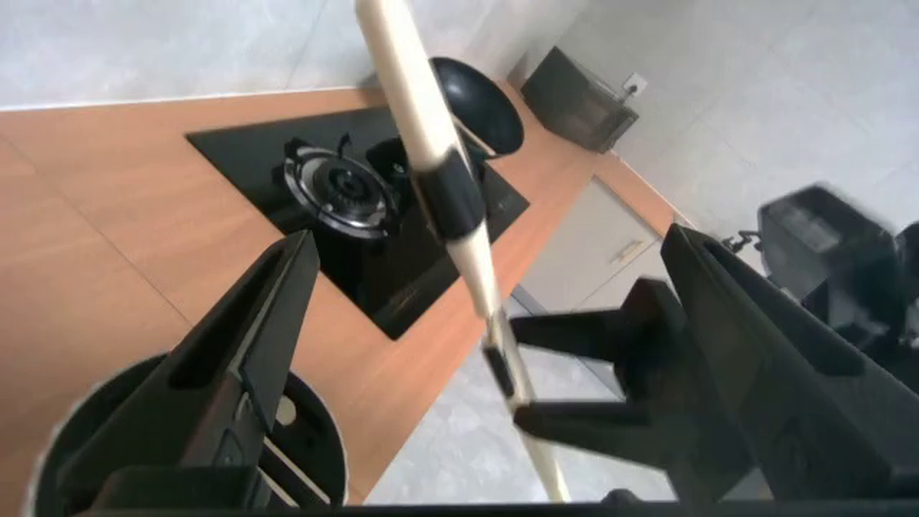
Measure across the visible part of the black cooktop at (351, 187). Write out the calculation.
Actual span ≈ 38.2 cm
Endpoints: (283, 121), (450, 284)
Span in the image = √((450 - 283)² + (284 - 121)²) = 233 px
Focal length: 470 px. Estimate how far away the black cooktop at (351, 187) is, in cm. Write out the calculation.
Distance from the camera = focal length × actual span / span in the image = 470 × 38.2 / 233 = 77.1 cm
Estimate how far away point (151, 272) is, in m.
0.475
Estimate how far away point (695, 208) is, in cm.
200.3
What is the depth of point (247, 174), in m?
0.645
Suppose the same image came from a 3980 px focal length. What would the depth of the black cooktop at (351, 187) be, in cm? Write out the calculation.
Distance from the camera = focal length × actual span / span in the image = 3980 × 38.2 / 233 = 652.5 cm
